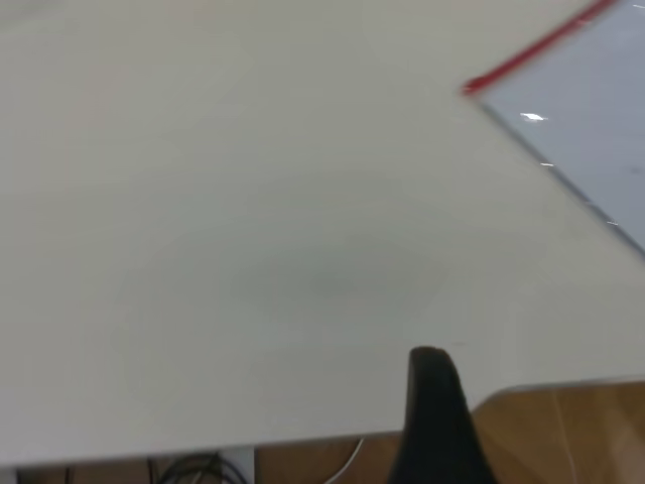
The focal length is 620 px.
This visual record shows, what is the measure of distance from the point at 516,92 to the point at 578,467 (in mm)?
1027

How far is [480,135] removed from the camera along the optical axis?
55.4 centimetres

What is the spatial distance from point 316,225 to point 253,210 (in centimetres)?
5.7

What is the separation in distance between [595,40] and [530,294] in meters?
0.272

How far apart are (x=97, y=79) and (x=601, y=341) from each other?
50.2cm

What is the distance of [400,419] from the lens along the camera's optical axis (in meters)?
0.096

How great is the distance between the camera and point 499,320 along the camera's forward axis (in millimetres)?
483

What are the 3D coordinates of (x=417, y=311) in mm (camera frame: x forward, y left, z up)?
(488, -70, -49)

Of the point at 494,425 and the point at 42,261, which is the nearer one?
the point at 42,261

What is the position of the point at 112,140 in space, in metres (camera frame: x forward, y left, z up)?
(0.565, 0.197, 0.099)

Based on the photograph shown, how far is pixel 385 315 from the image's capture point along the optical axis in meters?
0.488

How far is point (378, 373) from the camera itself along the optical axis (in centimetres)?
46.8

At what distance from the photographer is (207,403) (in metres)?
0.463

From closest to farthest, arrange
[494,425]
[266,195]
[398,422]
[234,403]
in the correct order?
[398,422], [234,403], [266,195], [494,425]

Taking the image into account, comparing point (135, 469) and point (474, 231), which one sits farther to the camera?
point (135, 469)

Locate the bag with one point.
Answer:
[585,112]

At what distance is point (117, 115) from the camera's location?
0.576 meters

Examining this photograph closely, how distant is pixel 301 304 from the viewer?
493 millimetres
